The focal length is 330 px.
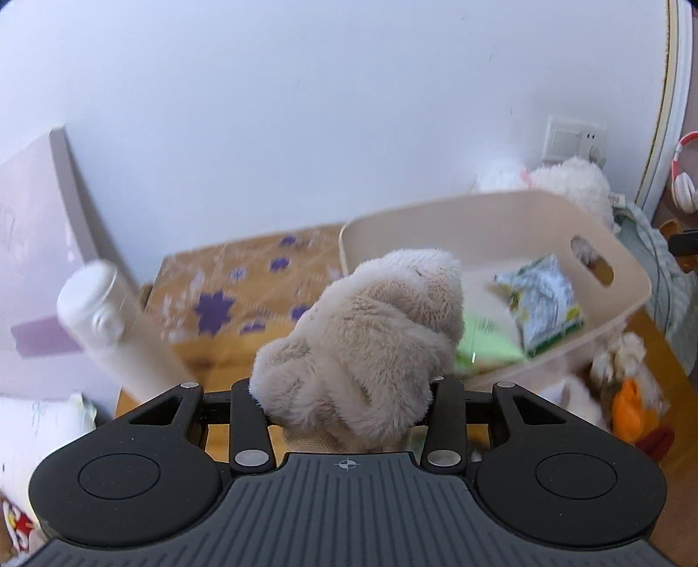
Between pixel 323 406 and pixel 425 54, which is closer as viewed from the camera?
pixel 323 406

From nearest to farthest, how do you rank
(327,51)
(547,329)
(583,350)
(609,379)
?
(583,350), (609,379), (547,329), (327,51)

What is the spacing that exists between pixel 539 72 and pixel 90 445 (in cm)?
62.1

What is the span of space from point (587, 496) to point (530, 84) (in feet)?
1.841

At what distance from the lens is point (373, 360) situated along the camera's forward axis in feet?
0.286

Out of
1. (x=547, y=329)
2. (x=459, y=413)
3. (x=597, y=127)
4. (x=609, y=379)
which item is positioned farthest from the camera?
(x=597, y=127)

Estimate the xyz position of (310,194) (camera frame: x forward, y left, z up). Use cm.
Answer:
(48.8, 5.4, 14.0)

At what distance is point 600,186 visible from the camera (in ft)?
1.146

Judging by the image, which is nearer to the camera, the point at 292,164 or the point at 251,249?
the point at 292,164

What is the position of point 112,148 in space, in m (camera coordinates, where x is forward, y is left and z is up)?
(0.369, 0.354, 0.207)

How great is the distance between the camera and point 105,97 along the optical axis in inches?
12.35

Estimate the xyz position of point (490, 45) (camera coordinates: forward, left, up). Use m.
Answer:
(0.346, -0.211, 0.350)

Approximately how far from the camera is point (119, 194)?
422 mm

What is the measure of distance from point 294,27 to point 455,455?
45.2 centimetres

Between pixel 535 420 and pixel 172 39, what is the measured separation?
0.504 meters

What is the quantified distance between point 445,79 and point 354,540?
0.499 m

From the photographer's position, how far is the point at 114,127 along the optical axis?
1.144 feet

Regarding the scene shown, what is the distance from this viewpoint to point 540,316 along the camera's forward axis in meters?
0.308

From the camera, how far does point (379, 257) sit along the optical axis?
1.171 ft

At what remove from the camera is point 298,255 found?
0.480 meters

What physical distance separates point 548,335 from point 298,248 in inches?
14.40

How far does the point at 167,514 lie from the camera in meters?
0.040

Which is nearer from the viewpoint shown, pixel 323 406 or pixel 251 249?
pixel 323 406
